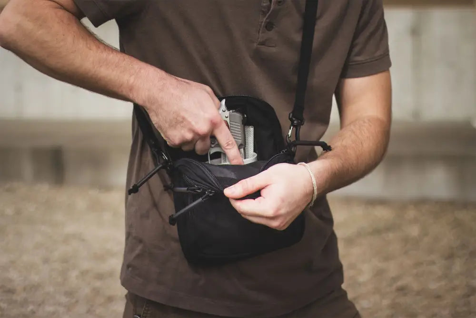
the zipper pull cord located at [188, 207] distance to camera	1.24 m
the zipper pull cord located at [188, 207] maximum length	0.08 m
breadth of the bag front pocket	0.20 m
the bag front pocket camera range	1.27 m
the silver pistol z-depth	1.29 m
